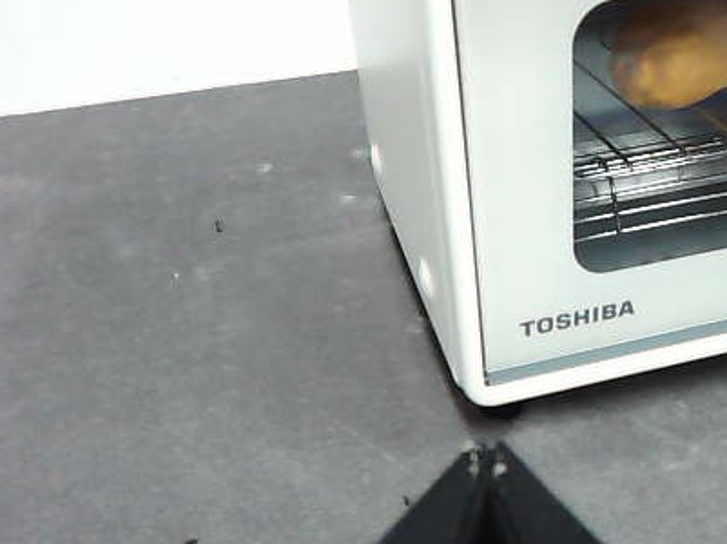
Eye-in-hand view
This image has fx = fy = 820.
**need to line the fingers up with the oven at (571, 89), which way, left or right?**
Right

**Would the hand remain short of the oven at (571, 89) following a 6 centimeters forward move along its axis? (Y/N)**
Y

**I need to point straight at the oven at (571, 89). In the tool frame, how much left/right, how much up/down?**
Right 2.3 centimeters, then up 4.6 centimeters

